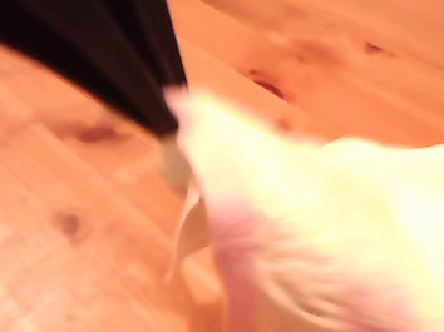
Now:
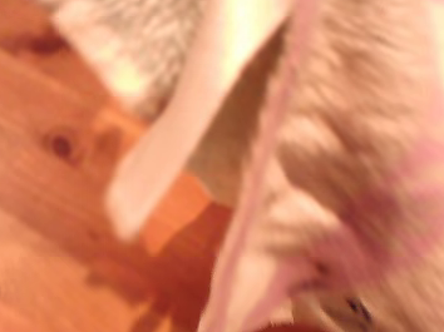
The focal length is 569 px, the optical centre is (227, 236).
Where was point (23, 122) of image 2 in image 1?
[44, 197]
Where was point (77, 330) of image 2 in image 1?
out of view
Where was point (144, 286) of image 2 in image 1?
out of view
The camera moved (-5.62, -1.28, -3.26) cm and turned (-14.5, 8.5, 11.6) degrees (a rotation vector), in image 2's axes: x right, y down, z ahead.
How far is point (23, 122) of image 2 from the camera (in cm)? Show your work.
In image 1: (44, 197)
Lens distortion: small
Corrected for the turn = (44, 197) rotated by (14.5, -8.5, -11.6) degrees = (-85, 92)
Disparity in x = -85 - 23 = -108 px
Pixels from centre = -85 - 227 = -312 px
Depth = (focal length × move right - pixels from centre × move ahead) / disparity = (569 × (-5.62) - (-312) × (-3.26)) / (-108) = (-3197.78 - 1017.12) / (-108) = -4214.9 / (-108) = 39.0 cm
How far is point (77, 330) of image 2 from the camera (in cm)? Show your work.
In image 1: out of view, so can't triangulate
Depth by eye ≈ 33.1 cm
